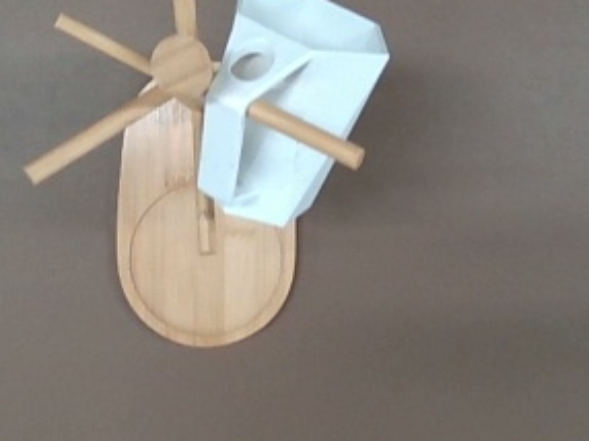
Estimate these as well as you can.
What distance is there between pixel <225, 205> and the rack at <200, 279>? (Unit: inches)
8.6 inches
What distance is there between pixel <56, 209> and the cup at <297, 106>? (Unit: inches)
12.3 inches
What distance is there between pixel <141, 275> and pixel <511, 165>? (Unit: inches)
12.0 inches
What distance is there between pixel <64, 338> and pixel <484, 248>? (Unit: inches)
13.4 inches
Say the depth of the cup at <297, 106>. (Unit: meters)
0.371 meters
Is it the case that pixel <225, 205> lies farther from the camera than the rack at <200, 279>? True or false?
false
